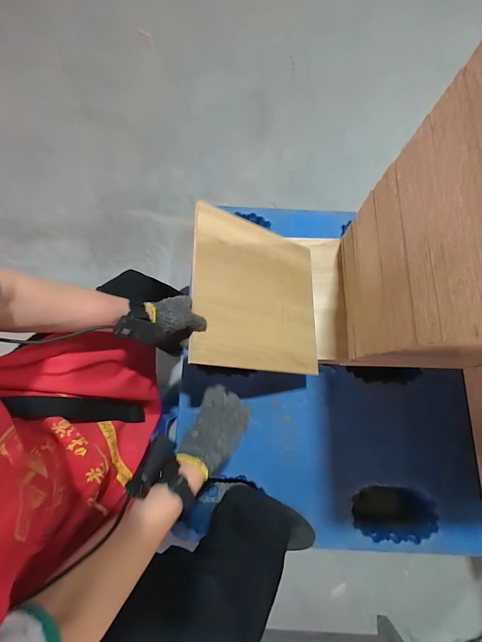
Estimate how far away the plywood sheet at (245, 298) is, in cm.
72.8
